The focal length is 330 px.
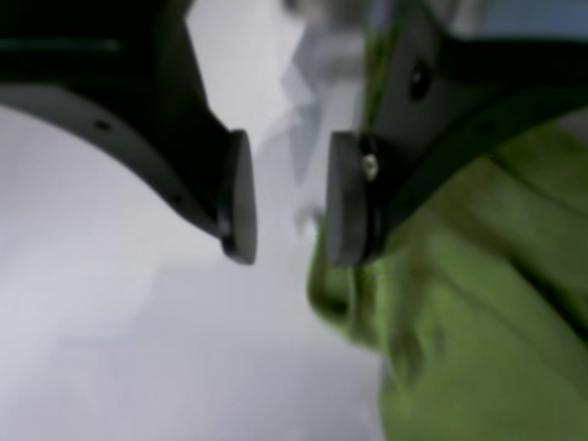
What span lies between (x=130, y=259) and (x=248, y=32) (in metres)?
0.14

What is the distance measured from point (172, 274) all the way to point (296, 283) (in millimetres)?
63

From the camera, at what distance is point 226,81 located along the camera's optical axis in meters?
0.18

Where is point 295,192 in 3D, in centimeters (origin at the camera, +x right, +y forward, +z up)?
(0.1, 17.4, 1.5)

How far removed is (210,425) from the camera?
0.16m

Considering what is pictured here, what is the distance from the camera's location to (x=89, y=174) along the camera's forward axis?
16.5 cm

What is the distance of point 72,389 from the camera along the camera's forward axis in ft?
0.51

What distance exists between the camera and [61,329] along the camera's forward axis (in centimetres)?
15.7

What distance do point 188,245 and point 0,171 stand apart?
96mm

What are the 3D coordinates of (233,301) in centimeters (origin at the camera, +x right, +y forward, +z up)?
(-3.1, 16.7, -4.1)

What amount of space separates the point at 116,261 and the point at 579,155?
26.2 centimetres

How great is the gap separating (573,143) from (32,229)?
0.973ft

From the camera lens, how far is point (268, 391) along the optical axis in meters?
0.17

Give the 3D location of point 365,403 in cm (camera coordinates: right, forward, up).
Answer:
(3.7, 17.0, -9.4)

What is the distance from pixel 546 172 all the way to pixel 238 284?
0.18 meters

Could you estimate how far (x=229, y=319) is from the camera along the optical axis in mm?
166

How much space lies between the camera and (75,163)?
16.5 centimetres

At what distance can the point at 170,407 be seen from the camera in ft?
0.53
